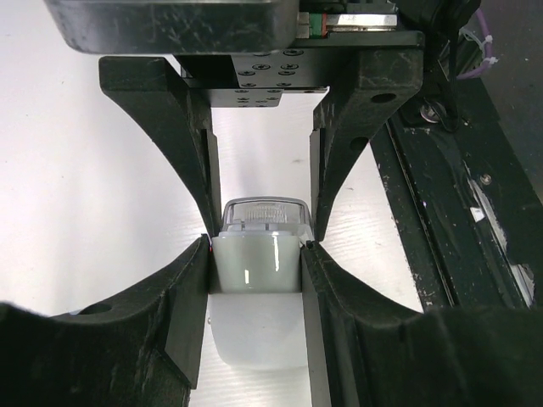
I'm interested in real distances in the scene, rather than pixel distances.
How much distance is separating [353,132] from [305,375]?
0.244 meters

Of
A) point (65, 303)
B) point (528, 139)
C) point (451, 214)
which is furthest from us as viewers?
point (528, 139)

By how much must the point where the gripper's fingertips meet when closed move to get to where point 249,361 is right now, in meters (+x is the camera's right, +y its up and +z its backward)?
(-0.006, -0.061, -0.022)

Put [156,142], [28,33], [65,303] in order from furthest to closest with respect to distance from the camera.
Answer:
[28,33] → [65,303] → [156,142]

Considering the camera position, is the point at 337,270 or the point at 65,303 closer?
the point at 337,270

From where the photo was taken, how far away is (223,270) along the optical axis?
137 millimetres

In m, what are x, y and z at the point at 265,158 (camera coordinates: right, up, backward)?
(-0.009, 0.057, -0.381)

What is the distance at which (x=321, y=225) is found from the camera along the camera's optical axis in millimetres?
186

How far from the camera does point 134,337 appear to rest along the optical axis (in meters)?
0.063

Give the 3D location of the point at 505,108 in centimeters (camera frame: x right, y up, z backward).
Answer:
(28.1, 12.0, -39.9)

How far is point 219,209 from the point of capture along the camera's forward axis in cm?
18.7

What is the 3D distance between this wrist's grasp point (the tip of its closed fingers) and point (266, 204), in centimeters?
2.8

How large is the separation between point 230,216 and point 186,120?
51mm

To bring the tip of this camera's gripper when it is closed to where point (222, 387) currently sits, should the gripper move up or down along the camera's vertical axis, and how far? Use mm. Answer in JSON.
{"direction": "down", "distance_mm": 143}

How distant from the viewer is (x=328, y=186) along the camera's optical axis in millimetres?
165

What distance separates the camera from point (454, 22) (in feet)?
1.050

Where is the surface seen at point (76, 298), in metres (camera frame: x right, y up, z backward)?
(-0.196, -0.090, -0.327)

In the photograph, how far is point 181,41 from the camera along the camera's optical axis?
6.2cm

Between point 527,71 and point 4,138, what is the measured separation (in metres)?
0.655

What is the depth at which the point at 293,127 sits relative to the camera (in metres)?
0.396

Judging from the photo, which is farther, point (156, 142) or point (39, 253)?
point (39, 253)

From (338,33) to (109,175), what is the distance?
34.7 centimetres

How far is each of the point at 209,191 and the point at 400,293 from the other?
24.0 cm

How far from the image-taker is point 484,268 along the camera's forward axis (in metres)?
0.331

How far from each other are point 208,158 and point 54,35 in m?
0.460

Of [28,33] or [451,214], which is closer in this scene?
[451,214]

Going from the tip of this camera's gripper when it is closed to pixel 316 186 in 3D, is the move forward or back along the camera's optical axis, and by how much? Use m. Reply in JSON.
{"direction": "forward", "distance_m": 0.028}
